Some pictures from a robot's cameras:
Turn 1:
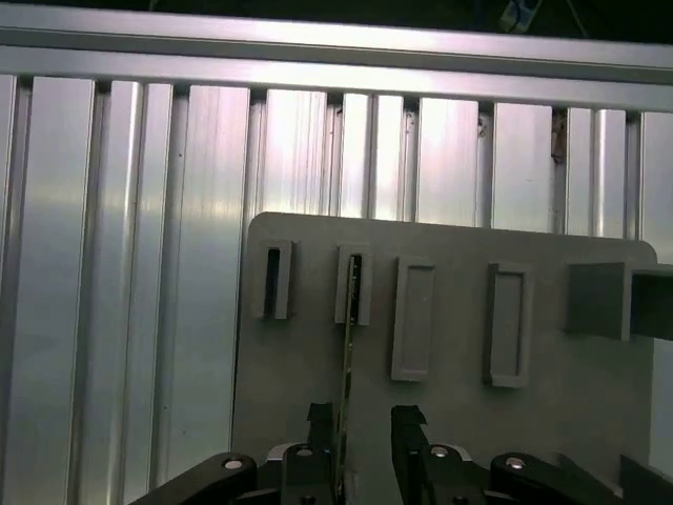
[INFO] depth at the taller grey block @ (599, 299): 18 centimeters
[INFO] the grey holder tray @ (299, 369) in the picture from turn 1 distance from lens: 20 centimeters
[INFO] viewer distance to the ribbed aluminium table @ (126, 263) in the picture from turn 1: 21 centimeters
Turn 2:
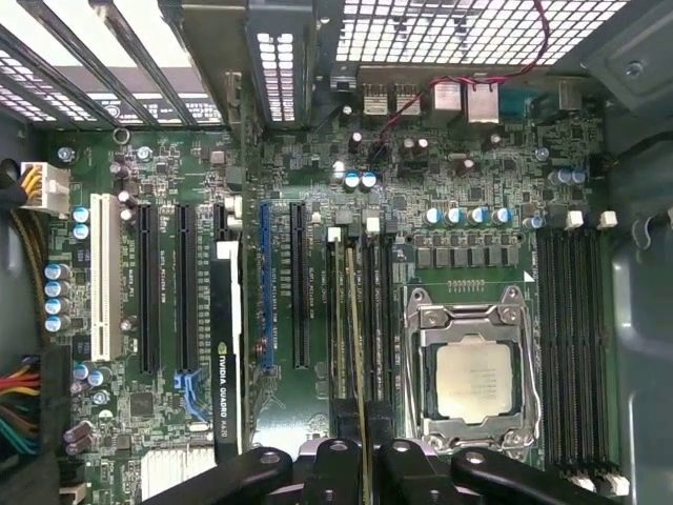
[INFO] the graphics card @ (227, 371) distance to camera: 16 centimeters
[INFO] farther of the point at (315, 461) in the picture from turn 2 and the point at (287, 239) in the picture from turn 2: the point at (287, 239) in the picture from turn 2
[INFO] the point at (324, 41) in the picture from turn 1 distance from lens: 21 centimeters
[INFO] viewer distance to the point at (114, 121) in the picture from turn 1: 21 centimeters
